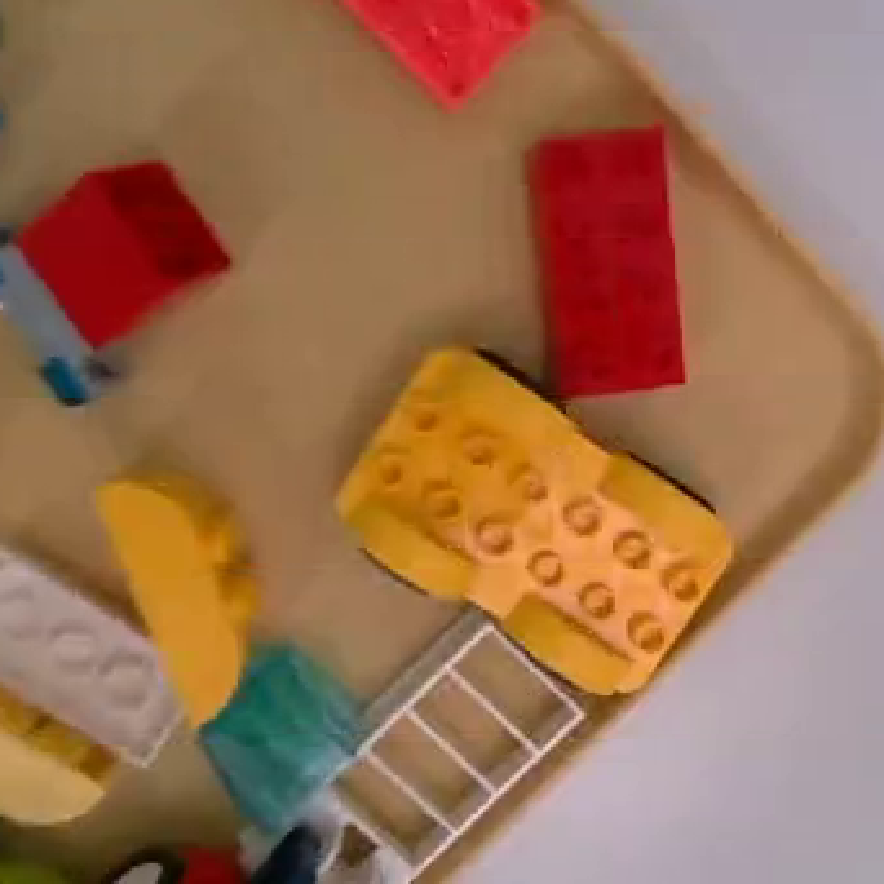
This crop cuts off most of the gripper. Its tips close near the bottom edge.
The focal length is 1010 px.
Prompt: What lateral offset do the fingertips have to make up to be aligned with the yellow curved block at <179, 590>, in mm? Reply in plain English.
Response: I'd say 71 mm to the left.

Prompt: From the wrist camera view, how far is the pale yellow block at <11, 748> from the fingertips, in mm? Reply in plain English.
Response: That's about 193 mm.

